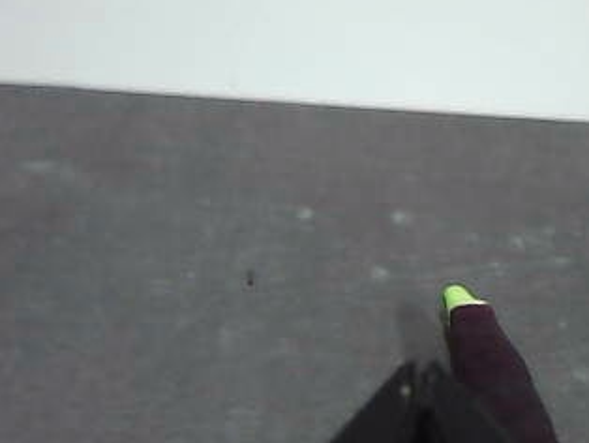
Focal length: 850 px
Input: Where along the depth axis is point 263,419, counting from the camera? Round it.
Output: 41 cm
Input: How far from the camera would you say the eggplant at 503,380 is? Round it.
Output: 38 cm
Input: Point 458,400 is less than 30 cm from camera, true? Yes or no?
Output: yes
